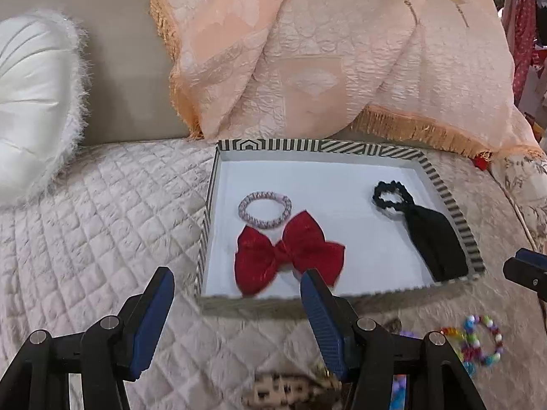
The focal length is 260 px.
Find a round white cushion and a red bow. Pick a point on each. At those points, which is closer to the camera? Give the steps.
Round white cushion: pixel (19, 136), depth ~ 28.0 cm
Red bow: pixel (303, 245), depth ~ 24.7 cm
Depths: 24.7 < 28.0
Closer: red bow
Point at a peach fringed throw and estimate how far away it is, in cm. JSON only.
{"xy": [287, 37], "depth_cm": 31.6}
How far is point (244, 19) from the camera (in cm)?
29.0
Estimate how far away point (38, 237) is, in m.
0.30
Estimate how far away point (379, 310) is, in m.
0.22
